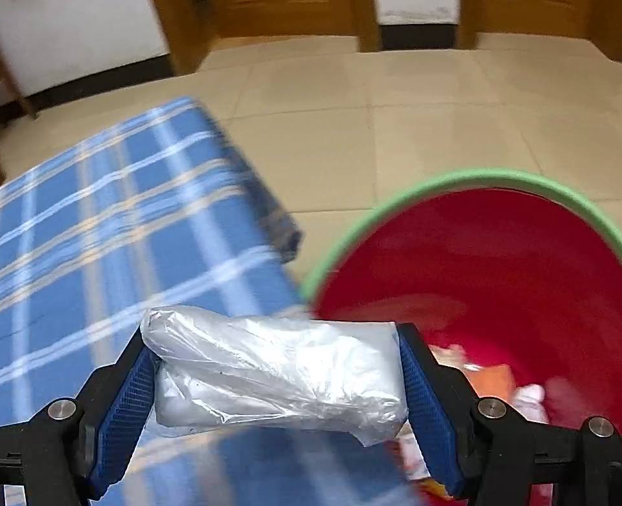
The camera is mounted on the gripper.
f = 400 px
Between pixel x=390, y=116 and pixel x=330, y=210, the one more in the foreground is pixel x=330, y=210.
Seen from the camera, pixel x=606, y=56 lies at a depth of 142 cm.
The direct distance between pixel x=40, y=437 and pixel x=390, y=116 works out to 134 cm.
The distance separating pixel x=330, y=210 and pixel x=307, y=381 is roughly 95 cm.
